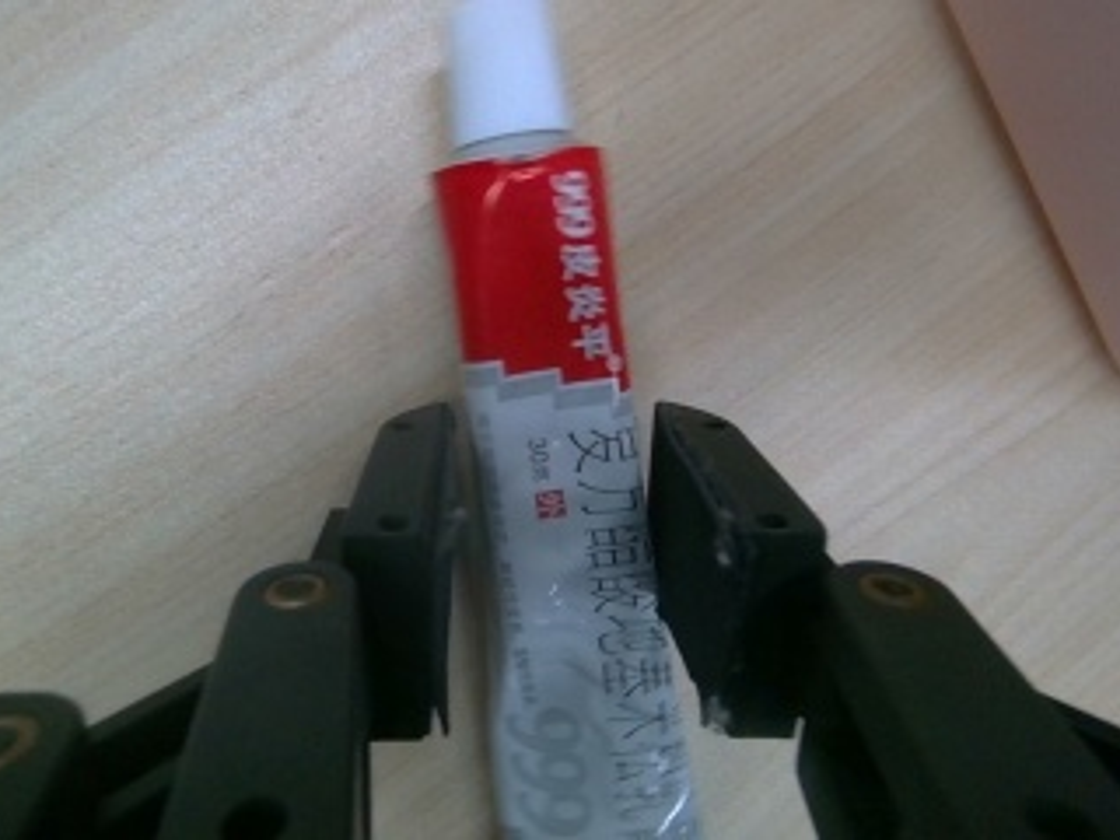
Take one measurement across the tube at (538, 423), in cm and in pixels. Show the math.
Real span ≈ 1.9 cm
Endpoints: (473, 433), (632, 410)
Span in pixels = √((632 - 473)² + (433 - 410)²) = 161 px
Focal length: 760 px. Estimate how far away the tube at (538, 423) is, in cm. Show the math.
Distance from the camera = focal length × real span / span in pixels = 760 × 1.9 / 161 = 9.0 cm
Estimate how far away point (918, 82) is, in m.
0.115
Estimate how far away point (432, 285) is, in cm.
10.8
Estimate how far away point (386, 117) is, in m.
0.104
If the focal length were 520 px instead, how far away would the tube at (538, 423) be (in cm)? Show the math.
Distance from the camera = focal length × real span / span in pixels = 520 × 1.9 / 161 = 6.1 cm
